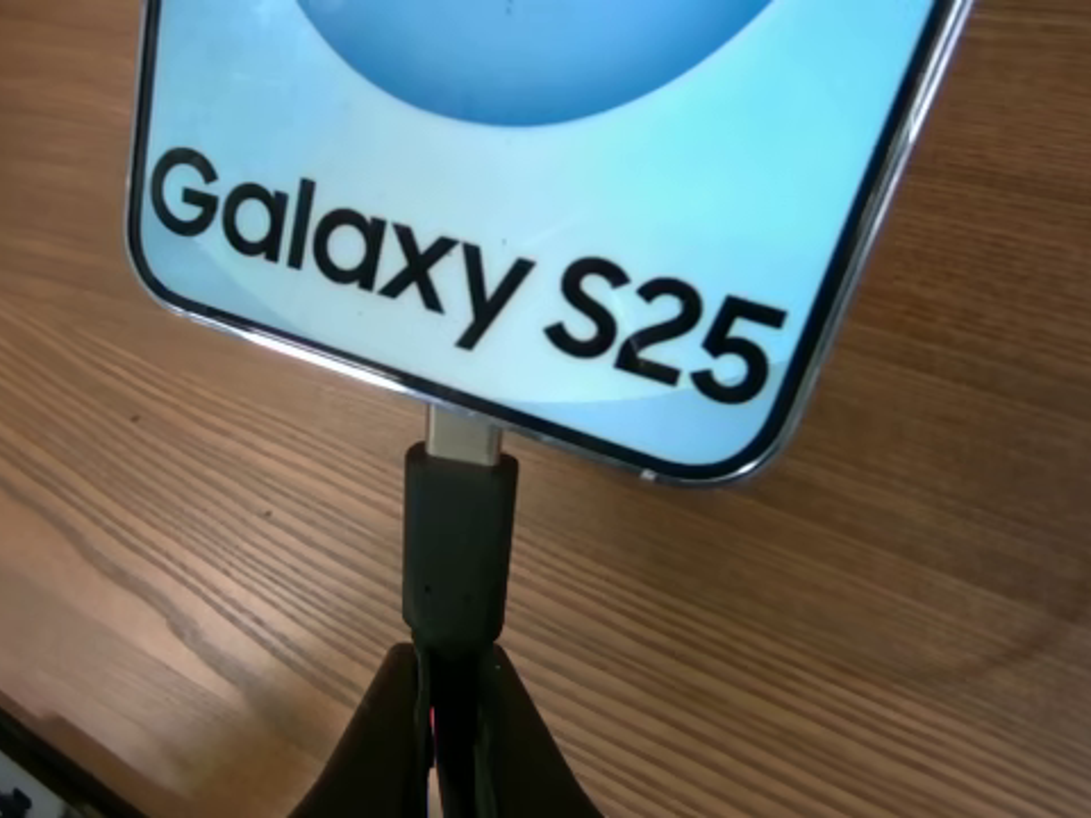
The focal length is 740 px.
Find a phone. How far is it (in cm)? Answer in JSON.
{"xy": [519, 203], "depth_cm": 6.3}
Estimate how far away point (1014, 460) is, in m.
0.250
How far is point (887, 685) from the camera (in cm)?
26.2
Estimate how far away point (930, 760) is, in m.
0.255
